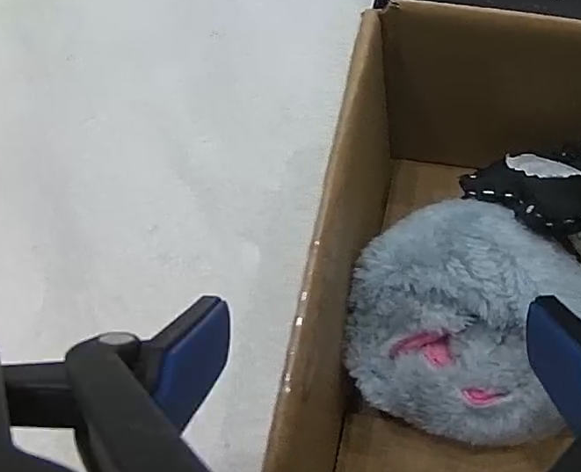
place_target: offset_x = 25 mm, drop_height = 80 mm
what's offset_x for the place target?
25 mm
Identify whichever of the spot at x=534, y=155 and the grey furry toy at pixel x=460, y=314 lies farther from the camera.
The spot at x=534, y=155.
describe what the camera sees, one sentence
A gripper with dark blue pads is over the edge of an open cardboard box on a pale surface, with a fluffy grey item with pink patches and a black item with white stitching inside.
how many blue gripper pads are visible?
two
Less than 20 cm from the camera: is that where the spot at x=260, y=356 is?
No.
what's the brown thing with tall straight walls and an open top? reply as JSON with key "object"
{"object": "cardboard box"}
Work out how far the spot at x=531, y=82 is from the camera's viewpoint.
21.6 cm.
